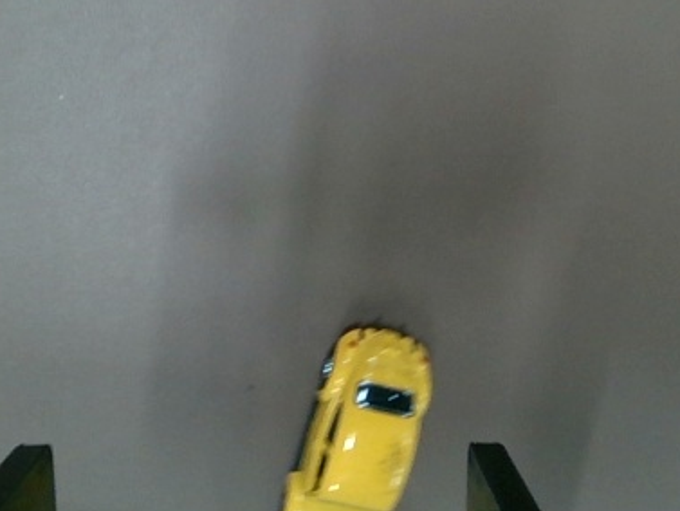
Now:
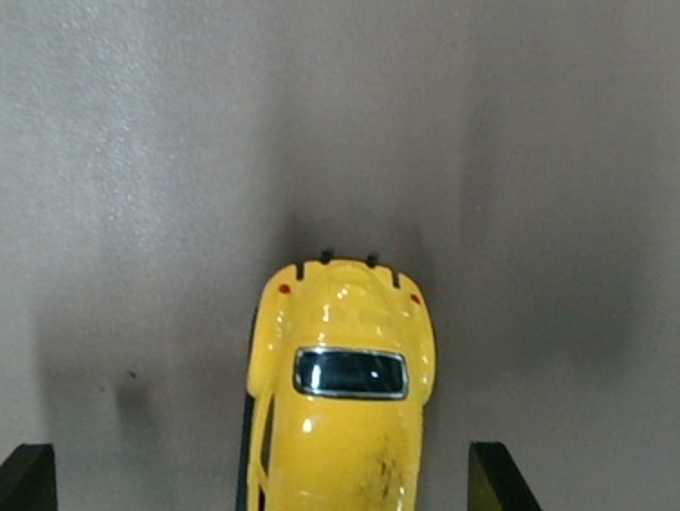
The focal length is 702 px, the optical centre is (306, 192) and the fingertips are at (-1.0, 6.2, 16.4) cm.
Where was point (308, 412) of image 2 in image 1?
[360, 417]
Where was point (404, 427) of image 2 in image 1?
[410, 431]
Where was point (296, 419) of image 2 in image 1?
[353, 420]
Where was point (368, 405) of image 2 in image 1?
[392, 417]
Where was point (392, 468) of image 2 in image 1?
[399, 453]
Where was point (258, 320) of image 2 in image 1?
[334, 359]
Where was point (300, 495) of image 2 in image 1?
[348, 461]
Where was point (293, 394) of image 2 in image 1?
[353, 406]
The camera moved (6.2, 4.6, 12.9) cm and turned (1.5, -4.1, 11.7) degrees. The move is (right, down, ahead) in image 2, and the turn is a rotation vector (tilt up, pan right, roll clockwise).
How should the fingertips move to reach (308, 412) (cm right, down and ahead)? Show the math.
Same point in image 1: (360, 417)
Lens distortion: small
Without the rotation = (360, 417) rotated by (-1.5, 4.1, -11.7) degrees = (459, 419)
Shift in x = 459 - 308 = 151 px
Pixels from centre = 459 - 306 = 153 px
Depth = (focal length * move right - pixels from centre * move ahead) / shift = (702 * 6.2 - 153 * 12.9) / 151 = (4352.4 - 1973.7) / 151 = 2378.7 / 151 = 15.8 cm
Right of the camera = (x - centre x) * depth / focal length = (308 - 306) * 15.8 / 702 = 0.0 cm
Down from the camera = (y - centre y) * depth / focal length = (412 - 192) * 15.8 / 702 = 5.0 cm
Offset = (right, down, depth) - fingertips = (0.0, 5.0, 15.8) - (-1.0, 6.2, 16.4) = (1.0, -1.2, -0.6) cm
Between the fingers? maybe
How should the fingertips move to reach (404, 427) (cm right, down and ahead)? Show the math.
Same point in image 1: (410, 431)
Lens distortion: small
Without the rotation = (410, 431) rotated by (-1.5, 4.1, -11.7) degrees = (513, 424)
Shift in x = 513 - 404 = 109 px
Pixels from centre = 513 - 306 = 207 px
Depth = (focal length * move right - pixels from centre * move ahead) / shift = (702 * 6.2 - 207 * 12.9) / 109 = (4352.4 - 2670.3) / 109 = 1682.1 / 109 = 15.4 cm
Right of the camera = (x - centre x) * depth / focal length = (404 - 306) * 15.4 / 702 = 2.1 cm
Down from the camera = (y - centre y) * depth / focal length = (427 - 192) * 15.4 / 702 = 5.2 cm
Offset = (right, down, depth) - fingertips = (2.1, 5.2, 15.4) - (-1.0, 6.2, 16.4) = (3.1, -1.0, -1.0) cm
Between the fingers? maybe
